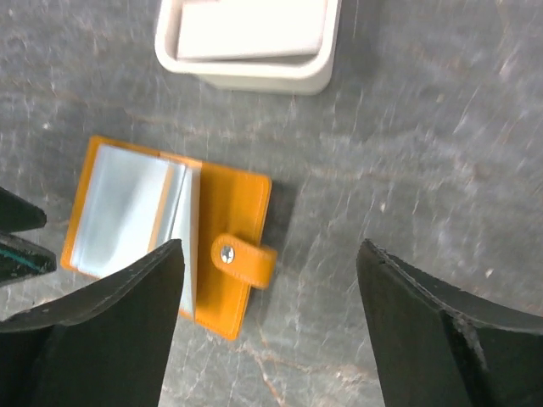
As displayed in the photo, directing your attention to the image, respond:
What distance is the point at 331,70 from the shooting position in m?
0.23

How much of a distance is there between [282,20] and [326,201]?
11.0cm

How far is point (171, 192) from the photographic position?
25.5 centimetres

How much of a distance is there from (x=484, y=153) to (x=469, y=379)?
19.1 centimetres

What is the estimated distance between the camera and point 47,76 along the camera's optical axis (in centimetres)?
29.8

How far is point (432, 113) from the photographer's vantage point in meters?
0.23

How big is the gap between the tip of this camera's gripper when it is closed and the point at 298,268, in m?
0.10

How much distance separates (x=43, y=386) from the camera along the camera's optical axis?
60 mm

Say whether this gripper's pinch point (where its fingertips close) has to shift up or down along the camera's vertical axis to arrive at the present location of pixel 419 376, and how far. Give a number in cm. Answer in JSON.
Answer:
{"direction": "down", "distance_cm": 2.4}

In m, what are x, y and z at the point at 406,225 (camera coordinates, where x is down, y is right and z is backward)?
(0.013, 0.085, -0.228)

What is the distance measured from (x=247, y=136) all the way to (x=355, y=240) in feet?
0.33

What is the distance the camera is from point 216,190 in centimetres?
23.4

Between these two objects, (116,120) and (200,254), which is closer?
(200,254)

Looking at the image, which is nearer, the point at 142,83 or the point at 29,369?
the point at 29,369

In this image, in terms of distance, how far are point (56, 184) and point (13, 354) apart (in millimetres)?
277

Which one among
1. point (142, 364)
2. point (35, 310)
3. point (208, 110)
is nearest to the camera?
point (35, 310)

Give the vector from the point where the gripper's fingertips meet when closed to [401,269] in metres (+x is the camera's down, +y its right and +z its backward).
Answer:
(0.002, 0.039, 0.041)

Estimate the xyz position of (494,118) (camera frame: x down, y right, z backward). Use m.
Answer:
(-0.051, 0.134, -0.218)

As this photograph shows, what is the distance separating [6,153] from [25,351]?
318 millimetres

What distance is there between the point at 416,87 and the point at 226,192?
0.14 metres

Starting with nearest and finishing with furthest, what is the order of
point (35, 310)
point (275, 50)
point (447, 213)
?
point (35, 310)
point (275, 50)
point (447, 213)

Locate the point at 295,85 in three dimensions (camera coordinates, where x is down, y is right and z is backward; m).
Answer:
(-0.071, 0.015, -0.221)

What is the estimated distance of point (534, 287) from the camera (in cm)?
21.0

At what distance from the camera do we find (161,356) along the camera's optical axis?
4.68 inches

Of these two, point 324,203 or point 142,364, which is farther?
point 324,203

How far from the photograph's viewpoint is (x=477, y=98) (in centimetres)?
22.1

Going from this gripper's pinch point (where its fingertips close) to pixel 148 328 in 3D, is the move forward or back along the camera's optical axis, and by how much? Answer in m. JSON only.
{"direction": "back", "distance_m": 0.044}
